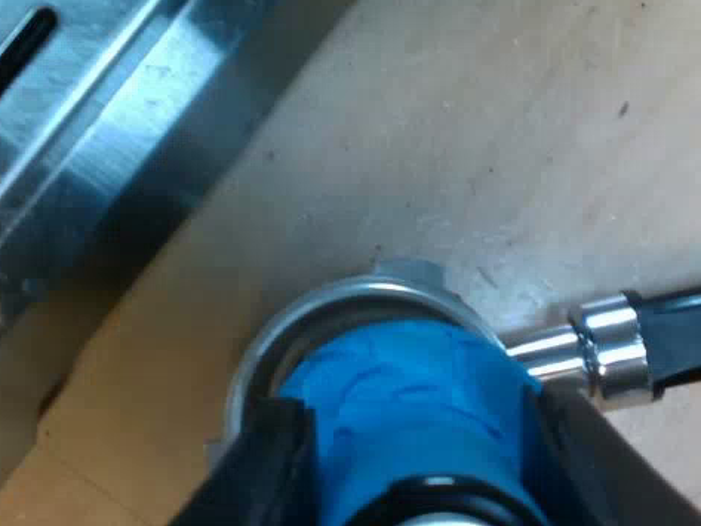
From this vantage point, how far off is the blue tamper at pixel x=405, y=399?
12.7 cm
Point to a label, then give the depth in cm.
I can't tell, because I don't see any label.
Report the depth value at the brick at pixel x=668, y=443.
No brick in view, so I can't say.
